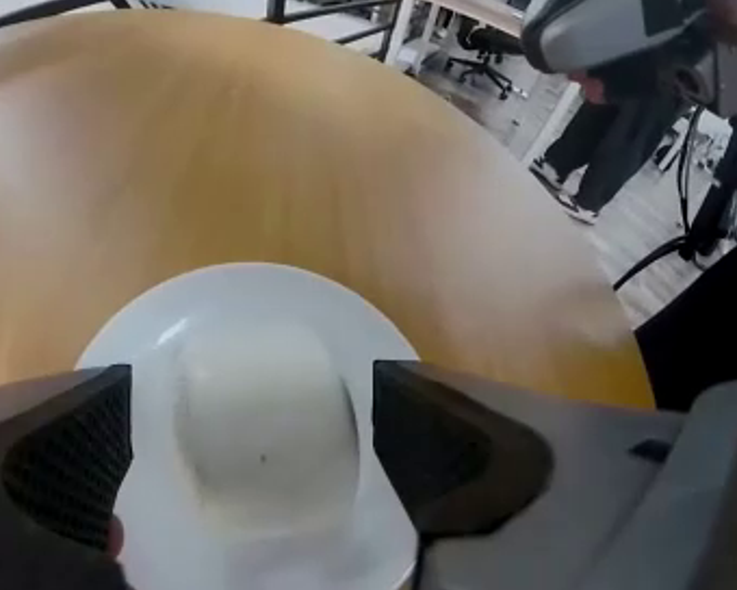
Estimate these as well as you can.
From where the camera is, is pixel [40, 291] the more distant one compared to pixel [445, 111]? Answer yes or no.
no
From where the camera is, is pixel [178, 398] the more distant one compared to pixel [519, 350]? Answer yes or no.
no
From where the camera is, is pixel [547, 276] the more distant one compared to pixel [72, 272]? Answer yes or no.
yes
Let me know the depth of pixel [72, 217]. I need it in millimetres.
128 millimetres
How far apart, point to point, are pixel [72, 272] and the dome near [263, 413] in millimetres?
115 millimetres
Estimate the distance from the camera to the dome near [263, 413]. I need it in millimetres.
128 millimetres
How far apart are pixel [40, 291] and pixel [445, 111] in real space, point to point in millimetres?
393 millimetres
